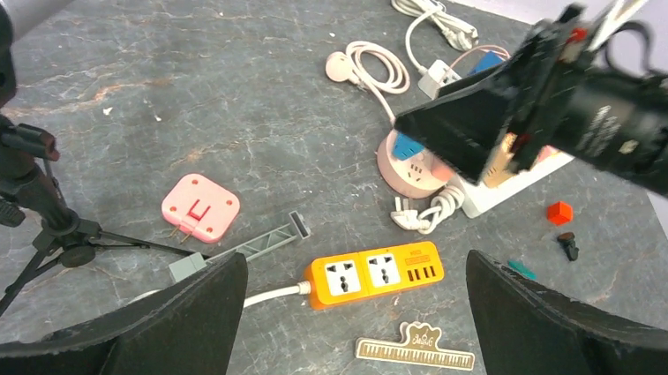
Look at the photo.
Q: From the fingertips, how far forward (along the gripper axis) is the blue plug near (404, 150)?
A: 0.275 metres.
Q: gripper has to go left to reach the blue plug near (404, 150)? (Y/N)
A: N.
